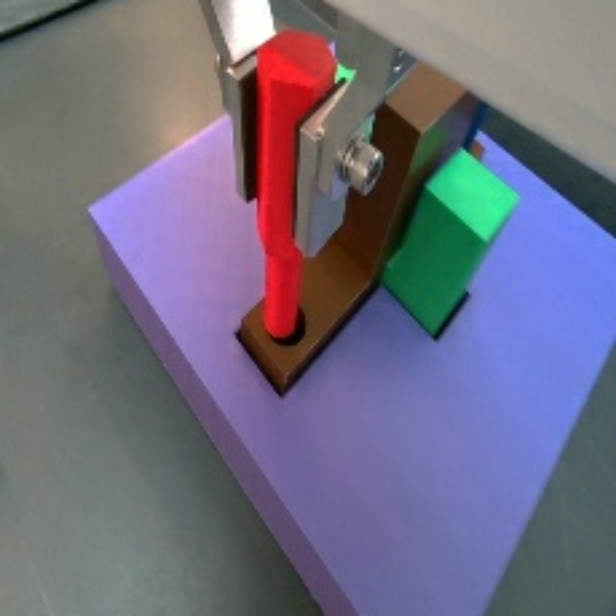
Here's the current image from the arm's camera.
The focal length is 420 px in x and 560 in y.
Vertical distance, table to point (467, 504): 5.3 cm
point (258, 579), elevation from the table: 0.0 cm
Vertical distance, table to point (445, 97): 13.3 cm
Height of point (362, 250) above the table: 7.4 cm
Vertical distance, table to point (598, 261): 5.3 cm
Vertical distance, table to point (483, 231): 10.8 cm
